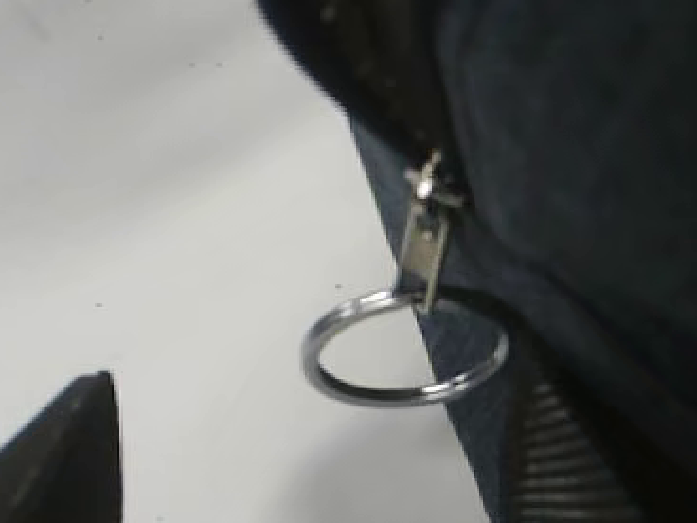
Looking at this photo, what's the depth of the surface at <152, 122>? 265 mm
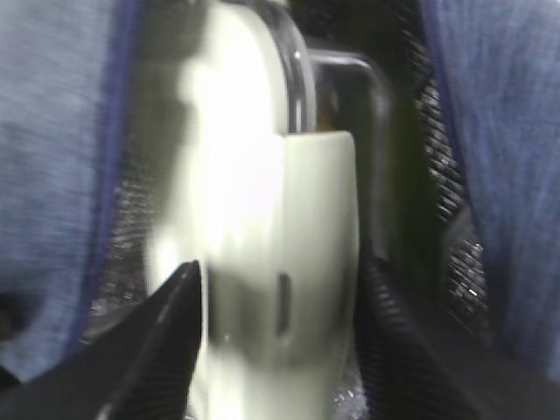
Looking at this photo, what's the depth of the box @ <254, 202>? 102 mm
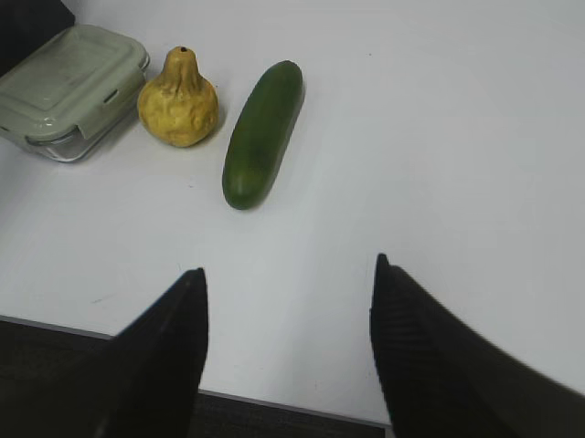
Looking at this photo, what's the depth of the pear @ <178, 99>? 397 mm
